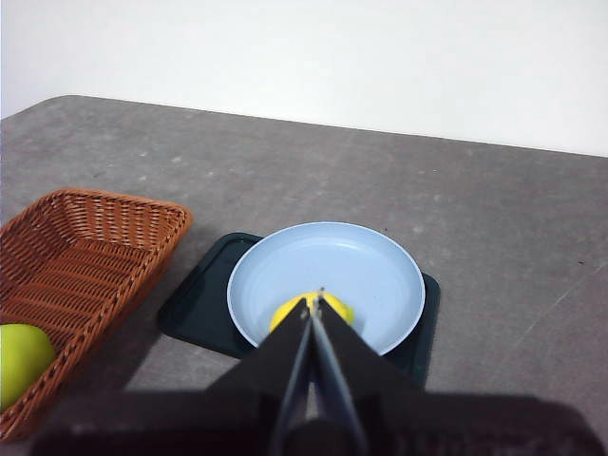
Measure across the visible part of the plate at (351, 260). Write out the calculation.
Actual size ≈ 19.6 cm
Opposite edges: (229, 280), (424, 292)
Size in pixels = √((424 − 229)² + (292 − 280)²) = 195 px
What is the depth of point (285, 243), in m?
0.493
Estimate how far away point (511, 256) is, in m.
0.505
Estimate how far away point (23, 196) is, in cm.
62.6
